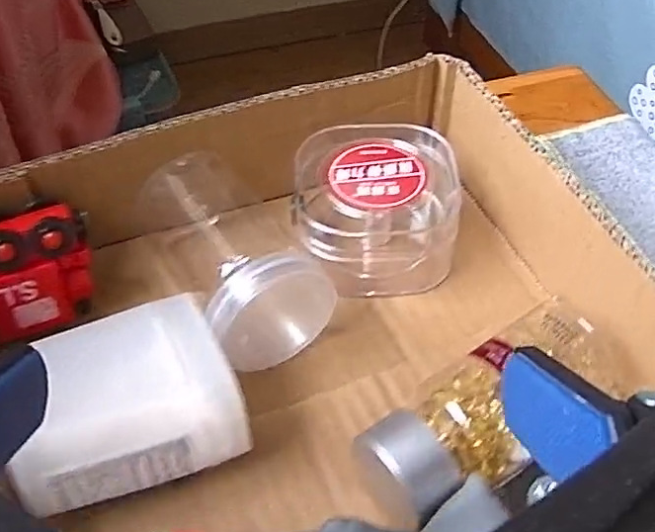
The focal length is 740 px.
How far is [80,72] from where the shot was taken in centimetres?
97.9

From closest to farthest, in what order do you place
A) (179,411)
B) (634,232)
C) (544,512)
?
(544,512)
(179,411)
(634,232)

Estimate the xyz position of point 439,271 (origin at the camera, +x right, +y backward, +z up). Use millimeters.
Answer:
(50, -328, -3)

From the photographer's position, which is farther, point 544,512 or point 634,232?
point 634,232

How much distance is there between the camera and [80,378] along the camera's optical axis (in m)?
0.24

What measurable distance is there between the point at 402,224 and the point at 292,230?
0.230ft

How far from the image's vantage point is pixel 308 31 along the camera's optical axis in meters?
1.44

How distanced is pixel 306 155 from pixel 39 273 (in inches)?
5.14

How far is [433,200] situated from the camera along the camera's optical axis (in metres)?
0.32

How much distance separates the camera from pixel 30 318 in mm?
295

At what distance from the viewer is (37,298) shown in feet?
0.96

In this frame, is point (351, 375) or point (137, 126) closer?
point (351, 375)

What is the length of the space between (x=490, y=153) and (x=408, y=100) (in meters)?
0.05

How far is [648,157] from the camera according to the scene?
1.383 feet

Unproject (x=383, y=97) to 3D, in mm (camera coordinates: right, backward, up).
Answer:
(28, -354, 82)

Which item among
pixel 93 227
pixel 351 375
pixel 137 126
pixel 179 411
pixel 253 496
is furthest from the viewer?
pixel 137 126

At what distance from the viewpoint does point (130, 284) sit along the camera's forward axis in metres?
0.33

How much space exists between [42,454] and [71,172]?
136 mm

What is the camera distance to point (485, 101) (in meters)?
0.34

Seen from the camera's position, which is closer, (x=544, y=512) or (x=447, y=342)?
(x=544, y=512)

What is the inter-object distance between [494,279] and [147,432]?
0.581 ft

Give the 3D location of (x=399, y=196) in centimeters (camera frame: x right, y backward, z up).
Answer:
(3.1, -31.6, 3.0)

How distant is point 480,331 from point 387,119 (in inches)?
4.61
